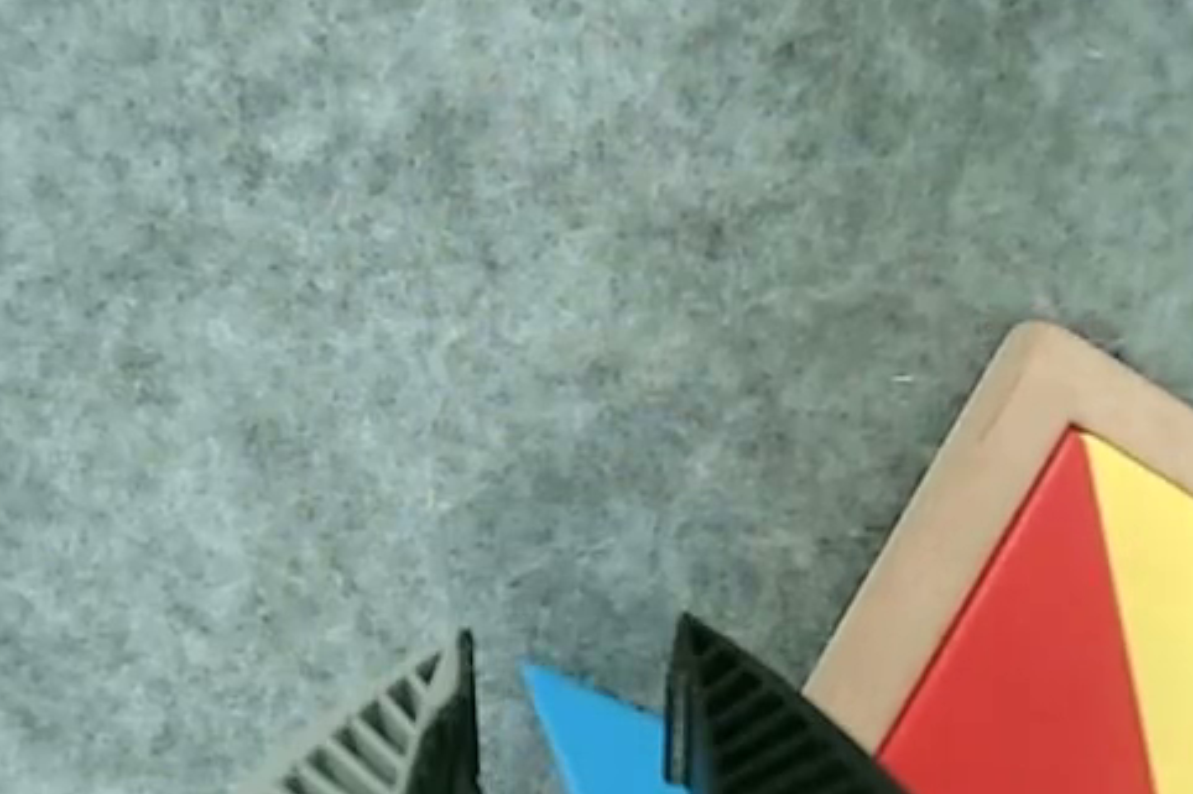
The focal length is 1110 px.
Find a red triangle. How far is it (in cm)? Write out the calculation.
Pixel: (1016, 743)
Edge pixels: (899, 721), (1130, 675)
Span in pixels = √((1130 − 899)² + (721 − 675)²) = 236 px
True span ≈ 3.2 cm
Distance = focal length × true span / span in pixels = 1110 × 3.2 / 236 = 15.1 cm
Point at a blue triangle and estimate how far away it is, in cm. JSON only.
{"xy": [607, 748], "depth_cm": 14.4}
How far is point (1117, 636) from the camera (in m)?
0.15
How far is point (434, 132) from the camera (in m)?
0.14
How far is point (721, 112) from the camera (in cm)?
14.7
